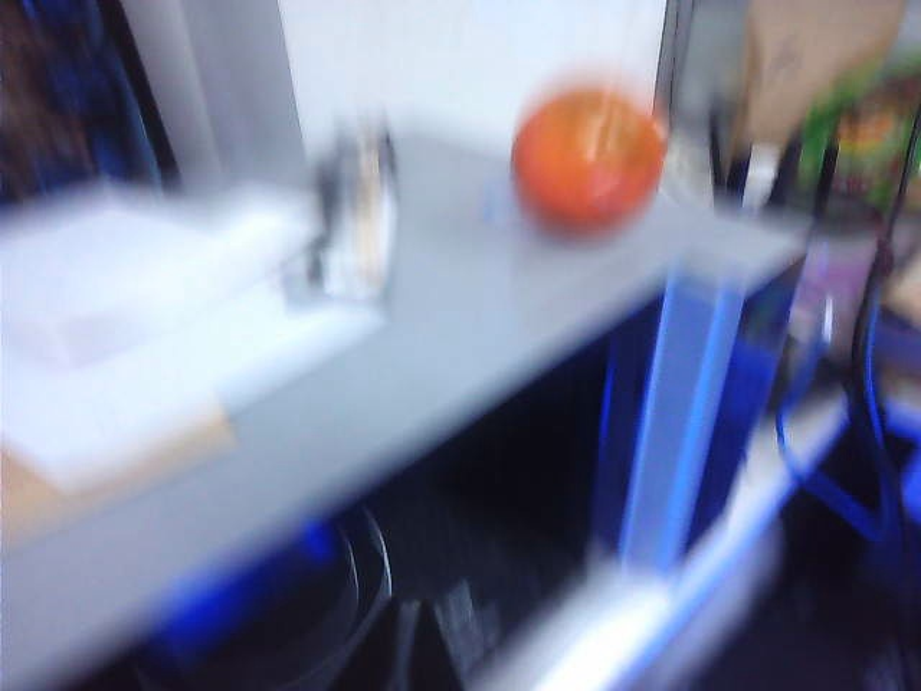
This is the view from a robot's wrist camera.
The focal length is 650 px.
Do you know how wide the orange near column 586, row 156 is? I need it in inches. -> approx. 2.8 inches
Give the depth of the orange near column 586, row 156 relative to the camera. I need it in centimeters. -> approx. 30.0 centimeters
